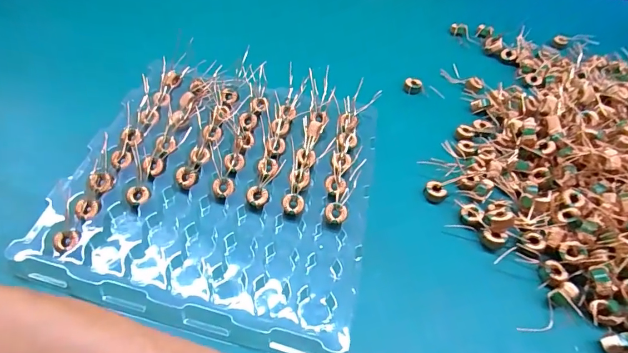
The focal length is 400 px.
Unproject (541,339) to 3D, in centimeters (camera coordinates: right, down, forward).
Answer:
(18.3, 13.2, 35.7)

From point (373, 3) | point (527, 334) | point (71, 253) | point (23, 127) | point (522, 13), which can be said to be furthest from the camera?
point (373, 3)

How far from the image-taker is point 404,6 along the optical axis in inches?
45.94

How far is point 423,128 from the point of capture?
1.582ft

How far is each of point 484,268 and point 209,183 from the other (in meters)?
0.27

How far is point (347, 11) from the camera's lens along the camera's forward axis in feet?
3.85

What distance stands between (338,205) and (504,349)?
17.7cm

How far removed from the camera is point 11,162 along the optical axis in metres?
0.39

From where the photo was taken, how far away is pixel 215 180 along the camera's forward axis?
384mm

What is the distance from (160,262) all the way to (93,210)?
8.4 cm

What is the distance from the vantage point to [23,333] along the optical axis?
0.23 m

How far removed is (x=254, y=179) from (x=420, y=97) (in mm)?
253

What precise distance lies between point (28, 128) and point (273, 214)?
1.003 feet

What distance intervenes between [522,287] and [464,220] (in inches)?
2.85

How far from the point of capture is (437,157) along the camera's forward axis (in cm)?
46.0

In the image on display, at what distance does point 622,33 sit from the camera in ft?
2.56

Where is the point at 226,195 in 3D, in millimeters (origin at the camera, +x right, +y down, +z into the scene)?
(-87, 19, 386)

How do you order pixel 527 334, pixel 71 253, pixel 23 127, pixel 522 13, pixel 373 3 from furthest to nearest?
pixel 373 3
pixel 522 13
pixel 23 127
pixel 527 334
pixel 71 253

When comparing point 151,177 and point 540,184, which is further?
point 540,184

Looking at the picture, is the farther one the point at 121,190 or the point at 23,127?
the point at 23,127

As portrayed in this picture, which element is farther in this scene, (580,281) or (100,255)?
(580,281)

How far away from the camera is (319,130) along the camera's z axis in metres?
0.44

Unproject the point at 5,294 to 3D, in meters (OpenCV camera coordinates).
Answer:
(-0.202, 0.077, 0.246)
